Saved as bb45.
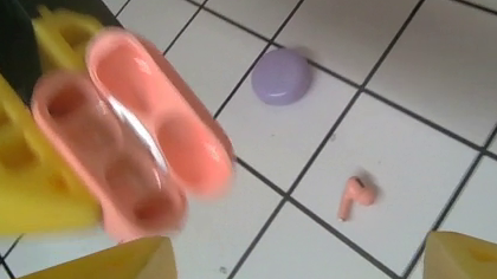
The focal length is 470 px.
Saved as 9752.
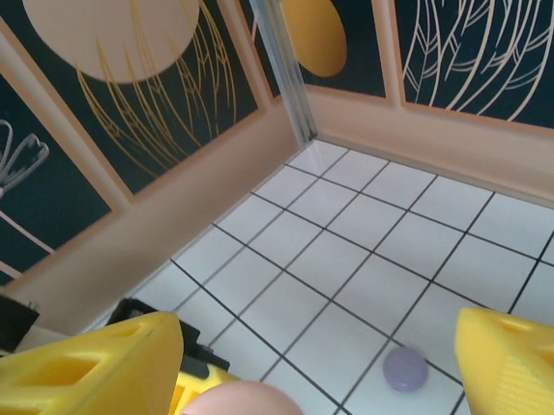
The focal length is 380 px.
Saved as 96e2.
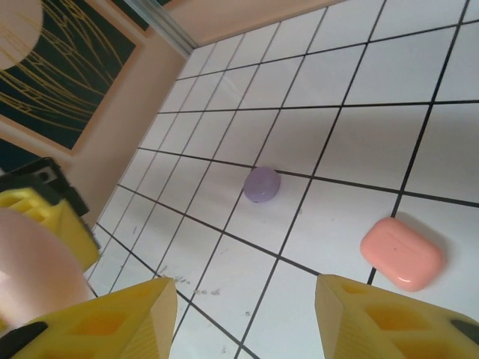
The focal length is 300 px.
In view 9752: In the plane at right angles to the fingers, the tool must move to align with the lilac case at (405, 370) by 10.5 centimetres right and 29.9 centimetres down.
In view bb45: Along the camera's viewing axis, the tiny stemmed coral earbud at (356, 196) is 31.7 centimetres out.
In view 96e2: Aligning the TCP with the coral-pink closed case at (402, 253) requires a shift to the right.
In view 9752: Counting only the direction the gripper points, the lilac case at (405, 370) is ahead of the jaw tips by 22.3 centimetres.
